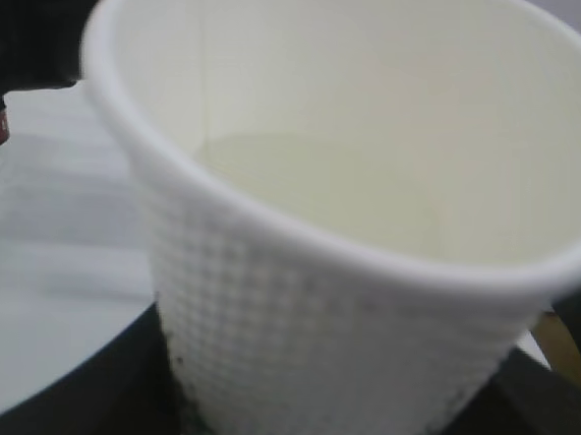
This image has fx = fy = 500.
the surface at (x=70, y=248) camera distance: 0.27 meters
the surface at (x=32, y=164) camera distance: 0.31 meters
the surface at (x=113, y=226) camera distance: 0.29 meters
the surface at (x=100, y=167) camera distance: 0.33 meters
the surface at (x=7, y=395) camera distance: 0.20 meters
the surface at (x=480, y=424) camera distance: 0.08 meters
